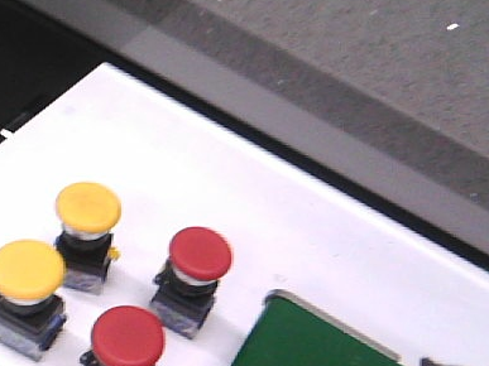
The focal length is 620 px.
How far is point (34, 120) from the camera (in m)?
0.49
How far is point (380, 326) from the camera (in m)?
0.45
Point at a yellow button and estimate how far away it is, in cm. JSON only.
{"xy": [87, 206], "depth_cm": 35.5}
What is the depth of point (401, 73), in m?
0.47
